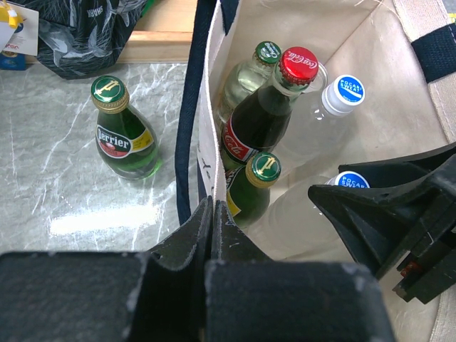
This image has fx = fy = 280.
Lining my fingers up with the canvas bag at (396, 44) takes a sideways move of 15 cm to the right.
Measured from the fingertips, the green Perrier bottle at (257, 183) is 9 cm away.
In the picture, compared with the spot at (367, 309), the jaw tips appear higher.
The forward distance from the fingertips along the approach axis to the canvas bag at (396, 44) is 16 cm.
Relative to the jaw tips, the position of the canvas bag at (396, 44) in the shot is higher.
